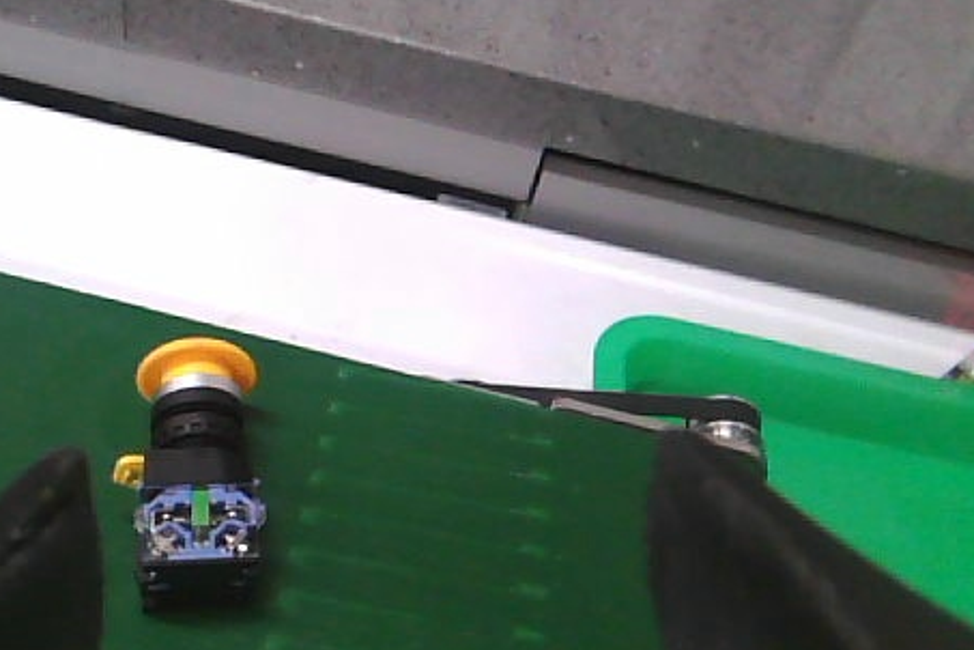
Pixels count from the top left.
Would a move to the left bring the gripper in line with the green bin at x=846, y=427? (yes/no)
no

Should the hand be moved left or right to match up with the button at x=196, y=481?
left

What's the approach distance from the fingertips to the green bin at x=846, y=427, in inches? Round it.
13

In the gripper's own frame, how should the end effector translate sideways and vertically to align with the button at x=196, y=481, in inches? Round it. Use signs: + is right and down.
(-2, 4)

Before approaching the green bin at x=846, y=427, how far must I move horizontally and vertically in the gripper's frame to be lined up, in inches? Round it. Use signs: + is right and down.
(8, 7)

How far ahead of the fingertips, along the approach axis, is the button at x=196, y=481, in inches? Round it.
6

